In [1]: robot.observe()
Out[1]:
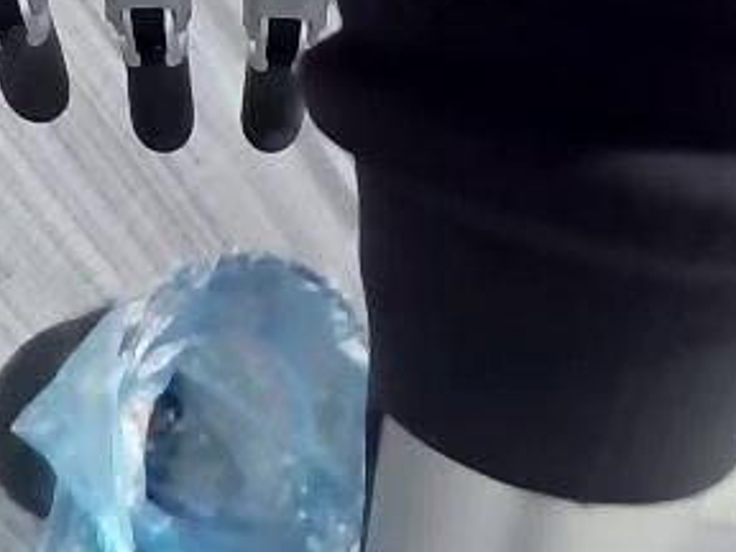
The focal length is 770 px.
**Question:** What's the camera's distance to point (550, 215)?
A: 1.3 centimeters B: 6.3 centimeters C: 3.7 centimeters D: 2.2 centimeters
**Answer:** B

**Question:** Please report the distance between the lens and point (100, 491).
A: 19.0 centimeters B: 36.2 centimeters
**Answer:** B

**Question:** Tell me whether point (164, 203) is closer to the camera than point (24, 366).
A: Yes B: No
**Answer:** B

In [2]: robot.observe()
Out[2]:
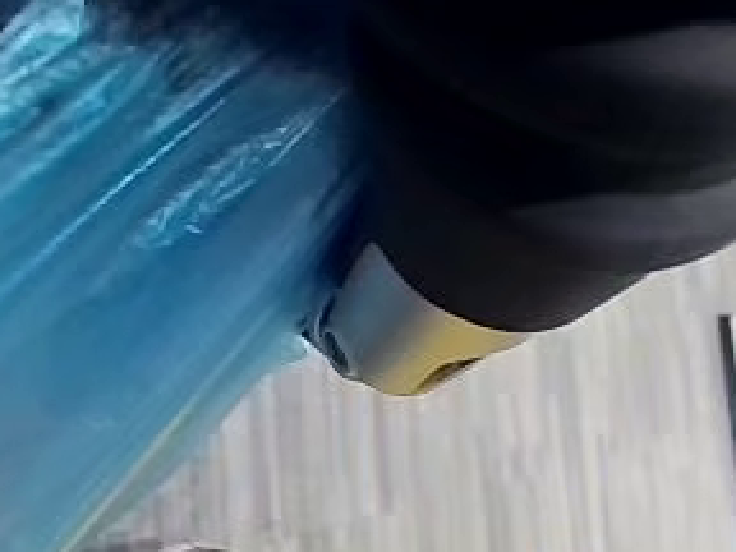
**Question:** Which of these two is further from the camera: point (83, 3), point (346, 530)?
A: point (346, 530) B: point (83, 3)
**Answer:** A

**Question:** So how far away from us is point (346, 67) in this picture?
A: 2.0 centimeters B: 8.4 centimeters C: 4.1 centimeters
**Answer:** B

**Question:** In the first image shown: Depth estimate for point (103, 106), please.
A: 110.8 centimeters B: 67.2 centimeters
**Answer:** B

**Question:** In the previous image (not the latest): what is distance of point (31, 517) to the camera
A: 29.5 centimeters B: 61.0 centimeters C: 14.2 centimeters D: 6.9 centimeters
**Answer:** B

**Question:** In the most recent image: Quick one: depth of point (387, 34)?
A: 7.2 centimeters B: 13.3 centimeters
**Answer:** A

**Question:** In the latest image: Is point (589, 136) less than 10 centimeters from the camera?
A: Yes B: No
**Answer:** A

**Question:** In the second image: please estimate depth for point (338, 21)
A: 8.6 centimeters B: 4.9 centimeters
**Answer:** A

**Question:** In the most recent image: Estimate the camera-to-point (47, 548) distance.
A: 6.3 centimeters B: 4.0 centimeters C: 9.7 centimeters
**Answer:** C

